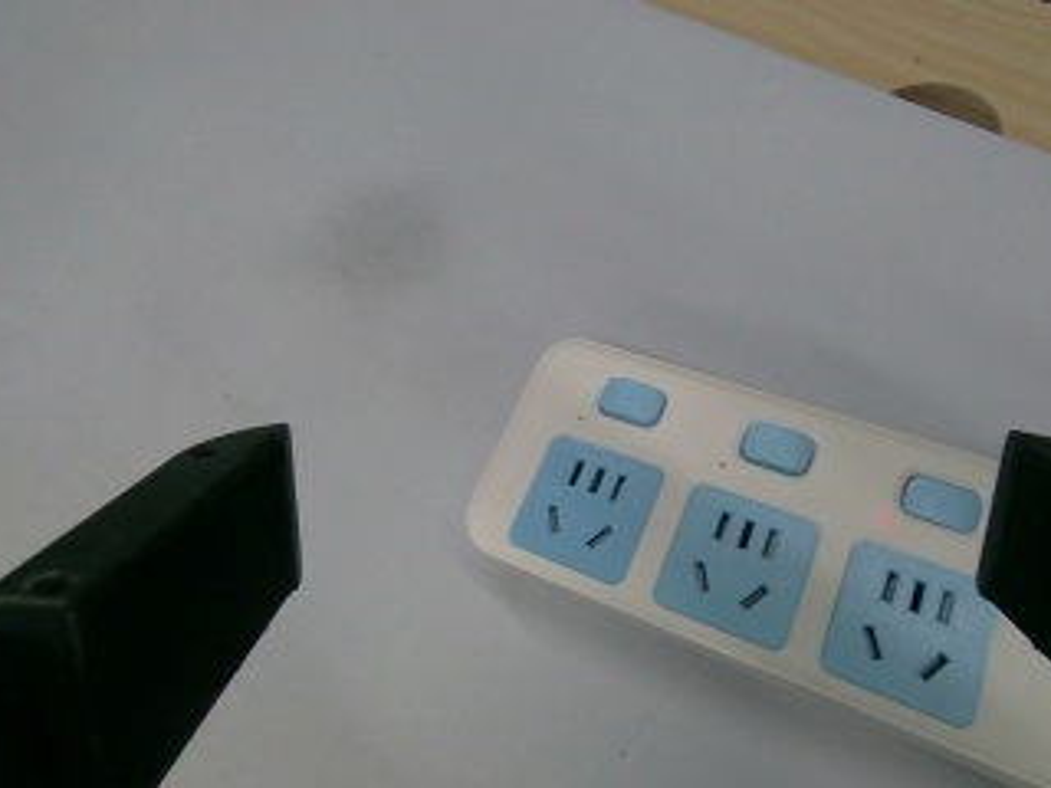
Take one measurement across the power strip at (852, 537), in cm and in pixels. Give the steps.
Real size ≈ 6.9 cm
Endpoints: (789, 683), (898, 434)
Apparent size = √((898 − 789)² + (683 − 434)²) = 272 px
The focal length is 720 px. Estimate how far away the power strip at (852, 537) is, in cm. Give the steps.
Depth = focal length × real size ÷ apparent size = 720 × 6.9 ÷ 272 = 18.3 cm
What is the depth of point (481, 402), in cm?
24.4
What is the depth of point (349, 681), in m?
0.213
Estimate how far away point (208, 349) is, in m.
0.279
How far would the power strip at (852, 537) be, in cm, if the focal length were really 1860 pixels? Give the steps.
Depth = focal length × real size ÷ apparent size = 1860 × 6.9 ÷ 272 = 47.2 cm
